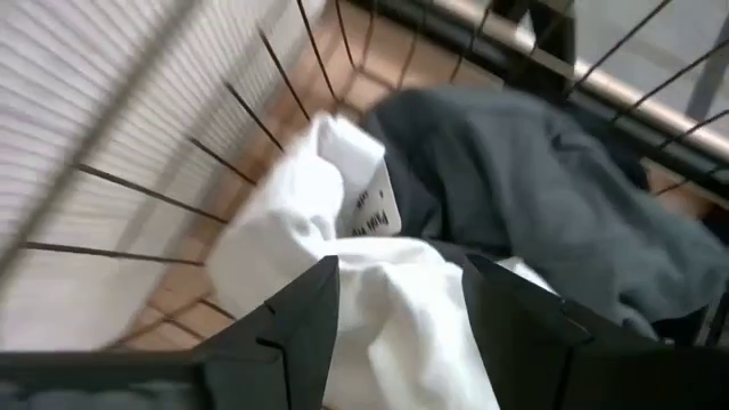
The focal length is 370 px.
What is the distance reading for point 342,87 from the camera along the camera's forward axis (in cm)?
23.5

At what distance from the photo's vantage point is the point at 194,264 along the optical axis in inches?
8.31

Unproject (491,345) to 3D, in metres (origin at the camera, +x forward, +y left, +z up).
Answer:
(0.086, -0.028, -0.033)

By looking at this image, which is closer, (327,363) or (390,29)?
(327,363)

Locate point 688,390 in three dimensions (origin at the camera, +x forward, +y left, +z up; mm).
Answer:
(39, -34, -20)

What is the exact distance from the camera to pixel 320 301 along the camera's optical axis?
0.257 feet

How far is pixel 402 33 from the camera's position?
9.55 inches

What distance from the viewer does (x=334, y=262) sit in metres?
0.098

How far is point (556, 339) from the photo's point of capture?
0.061 m

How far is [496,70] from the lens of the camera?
9.49 inches

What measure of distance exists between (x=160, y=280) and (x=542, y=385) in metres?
0.208

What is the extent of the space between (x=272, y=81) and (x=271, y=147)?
39mm

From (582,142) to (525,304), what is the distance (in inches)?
6.71

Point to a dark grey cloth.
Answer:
[513, 194]

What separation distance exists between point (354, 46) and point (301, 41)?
35 millimetres

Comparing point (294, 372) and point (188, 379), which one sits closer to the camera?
point (188, 379)

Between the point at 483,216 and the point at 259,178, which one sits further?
the point at 259,178

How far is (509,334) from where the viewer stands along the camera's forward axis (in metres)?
0.077

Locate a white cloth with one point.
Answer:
(335,227)
